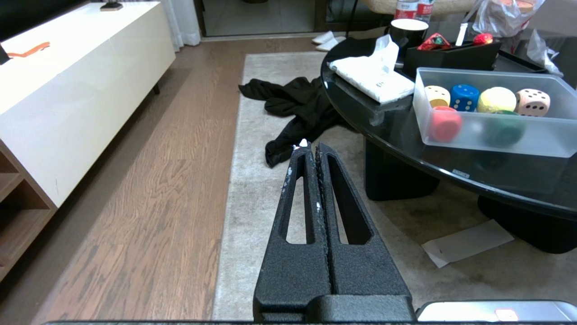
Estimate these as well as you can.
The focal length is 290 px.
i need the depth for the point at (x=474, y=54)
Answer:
About 63.6 cm
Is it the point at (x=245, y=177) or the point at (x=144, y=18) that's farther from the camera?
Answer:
The point at (x=144, y=18)
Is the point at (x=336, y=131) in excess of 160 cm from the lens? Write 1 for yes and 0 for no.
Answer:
0
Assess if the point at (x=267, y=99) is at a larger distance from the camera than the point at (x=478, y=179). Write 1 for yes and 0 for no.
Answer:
1
